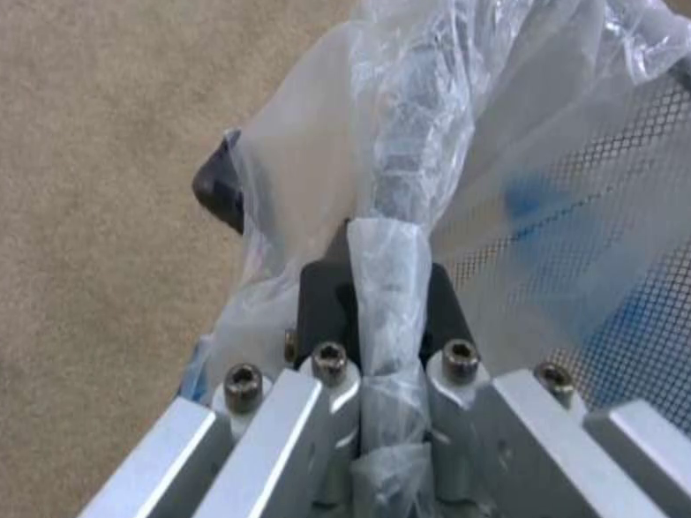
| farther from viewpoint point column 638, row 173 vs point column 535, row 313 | Point column 535, row 313 |
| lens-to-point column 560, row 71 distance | 162 mm |
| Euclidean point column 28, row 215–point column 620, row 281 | 485 mm |
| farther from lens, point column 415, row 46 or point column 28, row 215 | Point column 28, row 215 |
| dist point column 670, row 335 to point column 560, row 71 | 121 mm |
